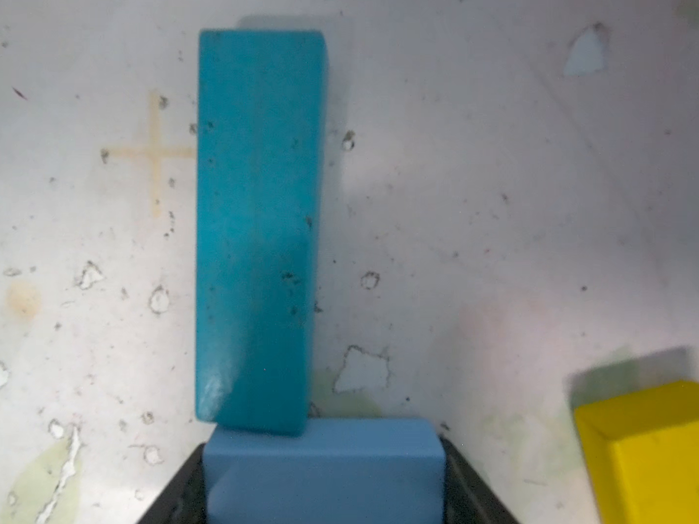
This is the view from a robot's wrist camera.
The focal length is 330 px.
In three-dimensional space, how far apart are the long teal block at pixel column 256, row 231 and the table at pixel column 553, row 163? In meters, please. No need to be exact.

0.07

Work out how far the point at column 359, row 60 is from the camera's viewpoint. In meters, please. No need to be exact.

0.08

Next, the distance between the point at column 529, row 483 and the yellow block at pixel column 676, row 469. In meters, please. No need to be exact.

0.03

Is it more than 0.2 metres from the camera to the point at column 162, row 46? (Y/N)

N

